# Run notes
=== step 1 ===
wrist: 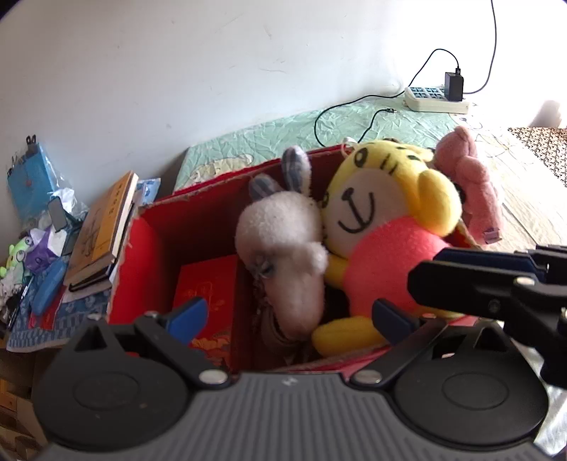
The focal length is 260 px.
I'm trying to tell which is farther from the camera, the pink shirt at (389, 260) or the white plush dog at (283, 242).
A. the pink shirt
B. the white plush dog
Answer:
B
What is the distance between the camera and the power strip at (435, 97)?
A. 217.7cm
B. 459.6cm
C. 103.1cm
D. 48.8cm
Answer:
D
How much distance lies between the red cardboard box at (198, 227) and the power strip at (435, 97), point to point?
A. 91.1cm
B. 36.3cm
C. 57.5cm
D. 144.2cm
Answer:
C
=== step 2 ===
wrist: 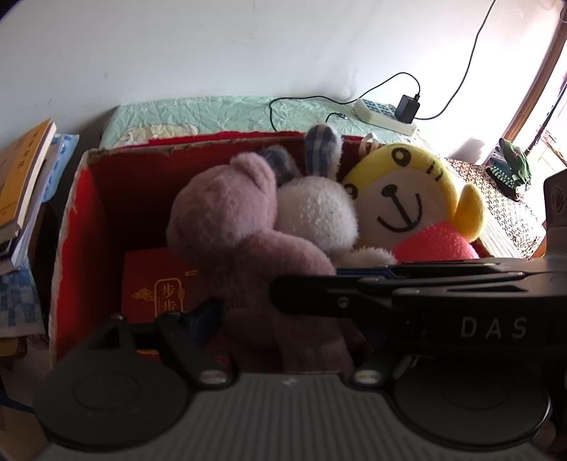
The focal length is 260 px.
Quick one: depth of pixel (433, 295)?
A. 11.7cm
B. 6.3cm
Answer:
B
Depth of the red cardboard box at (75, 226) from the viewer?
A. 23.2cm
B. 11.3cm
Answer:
B
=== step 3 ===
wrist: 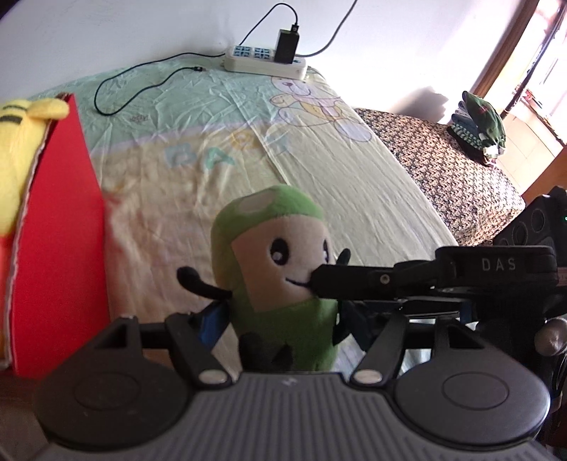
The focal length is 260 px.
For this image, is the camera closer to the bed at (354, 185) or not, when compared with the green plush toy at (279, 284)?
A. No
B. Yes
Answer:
A
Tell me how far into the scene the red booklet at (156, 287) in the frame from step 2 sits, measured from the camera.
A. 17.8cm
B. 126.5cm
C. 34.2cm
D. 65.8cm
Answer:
A
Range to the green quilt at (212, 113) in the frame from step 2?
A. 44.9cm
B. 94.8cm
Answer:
A
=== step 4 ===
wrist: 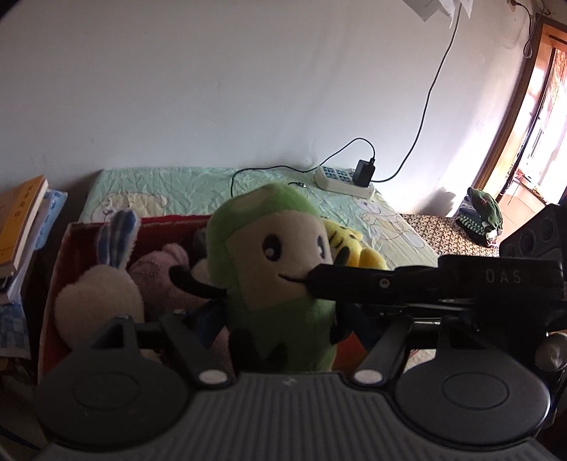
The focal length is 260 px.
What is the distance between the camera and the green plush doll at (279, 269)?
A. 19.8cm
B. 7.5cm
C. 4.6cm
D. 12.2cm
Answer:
D
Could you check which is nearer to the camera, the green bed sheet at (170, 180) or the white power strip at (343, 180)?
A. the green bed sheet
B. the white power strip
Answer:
A
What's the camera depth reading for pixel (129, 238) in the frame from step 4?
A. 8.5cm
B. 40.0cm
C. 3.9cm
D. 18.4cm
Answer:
D
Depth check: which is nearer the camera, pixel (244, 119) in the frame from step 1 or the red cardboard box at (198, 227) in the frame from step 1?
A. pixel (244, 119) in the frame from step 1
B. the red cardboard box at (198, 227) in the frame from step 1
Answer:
B
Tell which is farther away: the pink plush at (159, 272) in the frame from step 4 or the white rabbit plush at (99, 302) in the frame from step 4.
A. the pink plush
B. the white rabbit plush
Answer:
A
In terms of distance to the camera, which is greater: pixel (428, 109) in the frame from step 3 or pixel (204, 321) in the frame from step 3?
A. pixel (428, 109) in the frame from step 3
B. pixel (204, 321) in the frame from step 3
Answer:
A
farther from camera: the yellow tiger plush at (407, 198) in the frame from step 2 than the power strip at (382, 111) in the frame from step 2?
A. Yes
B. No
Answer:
B
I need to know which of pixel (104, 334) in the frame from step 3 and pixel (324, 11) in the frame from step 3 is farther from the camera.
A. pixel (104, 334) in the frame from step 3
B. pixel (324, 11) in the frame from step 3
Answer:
B
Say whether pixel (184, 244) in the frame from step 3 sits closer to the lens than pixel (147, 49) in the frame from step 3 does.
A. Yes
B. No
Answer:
A
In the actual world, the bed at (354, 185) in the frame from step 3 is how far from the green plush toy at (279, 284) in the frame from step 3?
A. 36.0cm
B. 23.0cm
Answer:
B
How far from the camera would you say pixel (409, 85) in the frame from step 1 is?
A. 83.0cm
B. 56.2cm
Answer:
B
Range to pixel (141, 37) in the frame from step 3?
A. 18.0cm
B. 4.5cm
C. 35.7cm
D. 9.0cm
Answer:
C
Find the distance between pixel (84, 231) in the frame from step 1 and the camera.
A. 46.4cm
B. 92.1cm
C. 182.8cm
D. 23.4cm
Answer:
A
